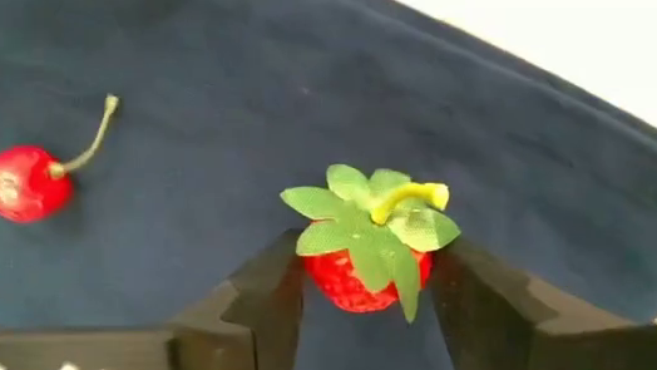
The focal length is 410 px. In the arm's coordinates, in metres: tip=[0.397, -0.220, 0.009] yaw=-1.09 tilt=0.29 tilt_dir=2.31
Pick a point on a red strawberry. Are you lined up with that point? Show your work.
Red strawberry: at (365, 260)
Going straight down, the gripper lands at: (372, 241)
Error right in the picture: about 0.001 m
Error up in the picture: about 0.007 m (measured parallel to the ground, though from here the point appears below the landing spot)
Picture right, in the arm's axes = (cos(yaw), sin(yaw)) = (cos(-1.09), sin(-1.09)) = (0.462, -0.887)
Picture up, in the arm's axes = (-sin(yaw), cos(yaw)) = (0.887, 0.462)
Move = error right * picture right + error up * picture up = 0.001 * (0.462, -0.887) + 0.007 * (0.887, 0.462) = (0.007, 0.002) m
Goal = tip + move = (0.397, -0.220) + (0.007, 0.002) = (0.404, -0.218) m
Distance to move = sqrt(0.007^2 + 0.002^2) = 0.007 m
Lined up (within 0.02 m)? 0.007 < 0.02, so yes
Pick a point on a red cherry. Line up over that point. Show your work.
Red cherry: at (19, 183)
Going straight down, the gripper lands at: (372, 241)
Error right in the picture: about -0.106 m
Error up in the picture: about 0.009 m
Picture right, in the arm's axes = (cos(yaw), sin(yaw)) = (cos(-1.09), sin(-1.09)) = (0.462, -0.887)
Picture up, in the arm's axes = (-sin(yaw), cos(yaw)) = (0.887, 0.462)
Move = error right * picture right + error up * picture up = -0.106 * (0.462, -0.887) + 0.009 * (0.887, 0.462) = (-0.041, 0.098) m
Goal = tip + move = (0.397, -0.220) + (-0.041, 0.098) = (0.356, -0.122) m
Distance to move = sqrt((-0.041)^2 + 0.098^2) = 0.106 m
Lined up already (within 0.02 m)? 0.106 >= 0.02, so no
